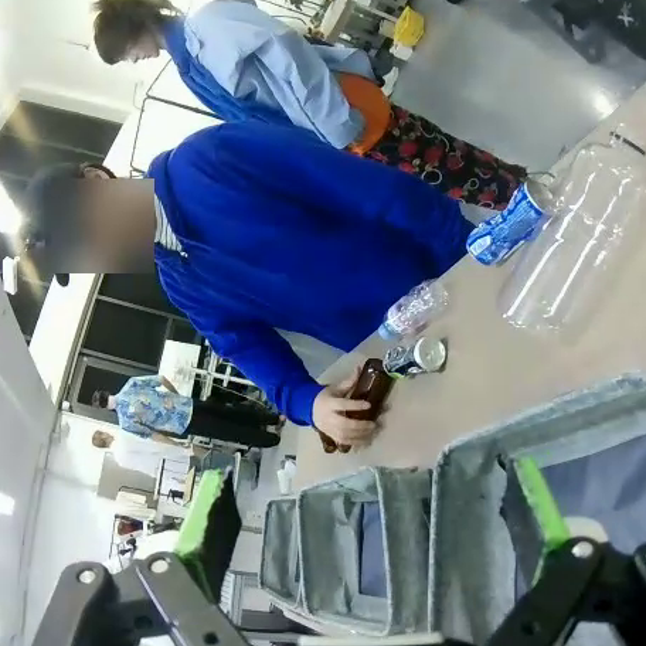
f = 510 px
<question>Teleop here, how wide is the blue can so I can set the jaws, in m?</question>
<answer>0.047</answer>
